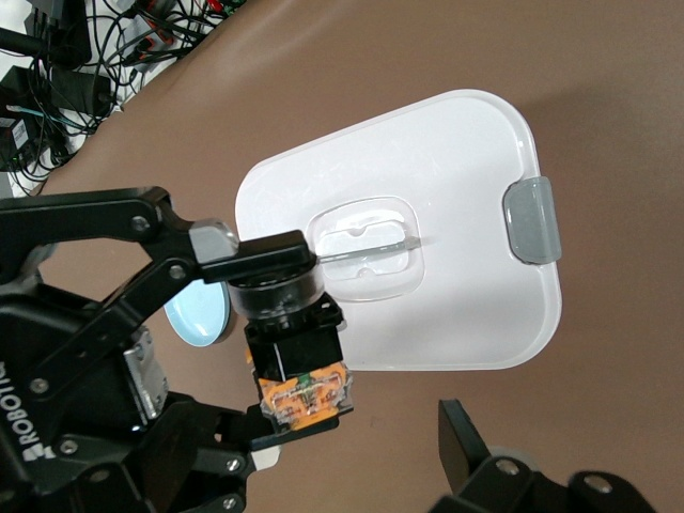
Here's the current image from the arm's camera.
> What's the depth to the lid seen at (469, 214)? No need to be exact. Spell it out.
Three hundred forty-five millimetres.
> What's the depth to pixel (428, 123)? No need to be exact. Spell it out.
Three hundred fifty-two millimetres.
> Who's closer to the camera, the switch seen at (290, 332) or pixel (475, 247)?
The switch seen at (290, 332).
> Tell me the distance from the viewpoint to pixel (612, 92). No need to be exact. Spell it out.
Four hundred millimetres.
> What's the camera's distance to pixel (502, 373)? No need to be exact. Spell it out.
Four hundred ninety millimetres.
> Estimate depth: pixel (530, 217). No need to be exact. Spell it out.
Three hundred twelve millimetres.
